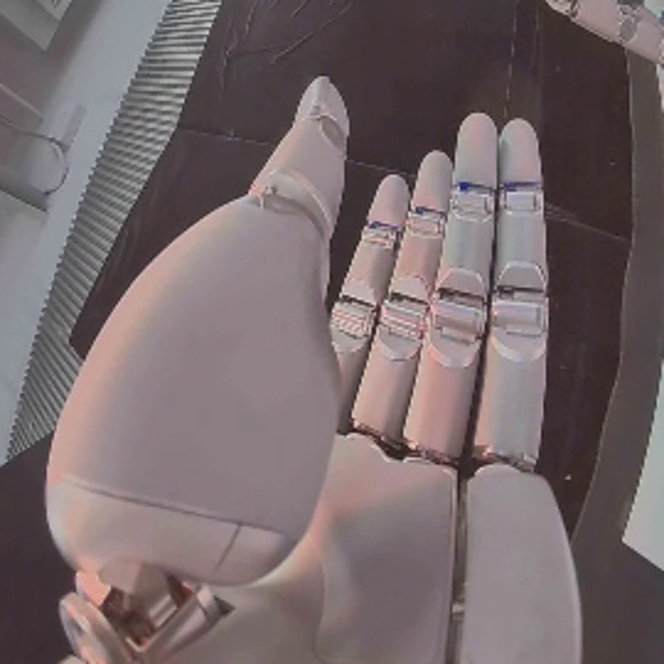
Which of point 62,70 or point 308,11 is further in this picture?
point 62,70

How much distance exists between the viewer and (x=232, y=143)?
903 millimetres

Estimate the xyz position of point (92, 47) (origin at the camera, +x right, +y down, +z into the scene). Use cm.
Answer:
(-124.7, -114.6, 115.2)

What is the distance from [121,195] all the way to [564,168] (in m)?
1.419

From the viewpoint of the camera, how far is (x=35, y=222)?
1.168 metres

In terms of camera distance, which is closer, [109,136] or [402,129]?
[402,129]

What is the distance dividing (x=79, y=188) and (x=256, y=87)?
96.2 centimetres

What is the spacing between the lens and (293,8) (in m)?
0.881

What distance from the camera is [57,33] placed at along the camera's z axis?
42.81 inches

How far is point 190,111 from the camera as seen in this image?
3.226 feet

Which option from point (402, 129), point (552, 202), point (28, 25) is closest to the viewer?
point (552, 202)

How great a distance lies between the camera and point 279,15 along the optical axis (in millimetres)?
895

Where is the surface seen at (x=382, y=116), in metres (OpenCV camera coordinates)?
(0.139, -0.428, 0.765)

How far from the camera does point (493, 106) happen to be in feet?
2.217

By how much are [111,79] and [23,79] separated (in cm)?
59.7

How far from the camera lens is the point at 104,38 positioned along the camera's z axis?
115.9 cm

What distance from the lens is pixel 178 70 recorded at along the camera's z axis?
1.050m

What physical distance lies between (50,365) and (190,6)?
1.437 meters

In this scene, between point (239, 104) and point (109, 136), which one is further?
point (109, 136)

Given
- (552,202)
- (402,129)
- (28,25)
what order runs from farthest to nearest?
1. (28,25)
2. (402,129)
3. (552,202)

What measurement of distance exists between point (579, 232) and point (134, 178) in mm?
1395

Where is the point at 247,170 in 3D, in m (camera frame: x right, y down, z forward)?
(-0.238, -0.363, 0.869)

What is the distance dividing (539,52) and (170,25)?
148.4 cm
